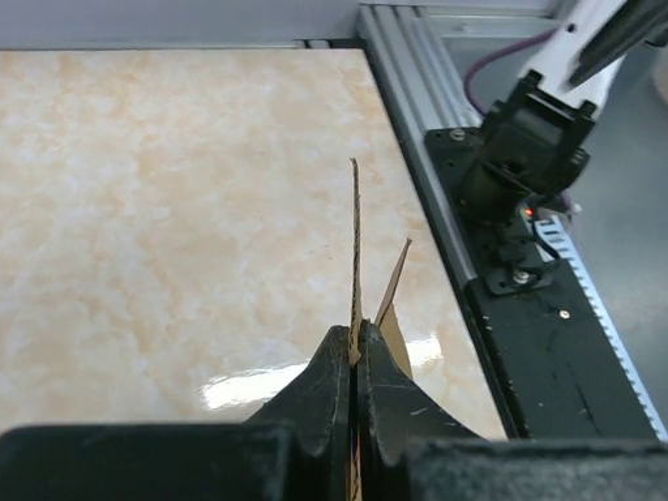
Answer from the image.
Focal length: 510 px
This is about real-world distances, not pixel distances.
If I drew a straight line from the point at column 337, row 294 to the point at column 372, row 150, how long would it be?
Straight line: 17.4 cm.
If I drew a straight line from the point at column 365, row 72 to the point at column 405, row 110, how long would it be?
Straight line: 6.9 cm.
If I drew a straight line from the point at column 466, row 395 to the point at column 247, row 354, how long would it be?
Straight line: 18.3 cm.
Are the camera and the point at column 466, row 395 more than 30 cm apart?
yes
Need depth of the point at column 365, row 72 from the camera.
59.4 cm or so.
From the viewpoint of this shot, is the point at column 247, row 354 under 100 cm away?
yes
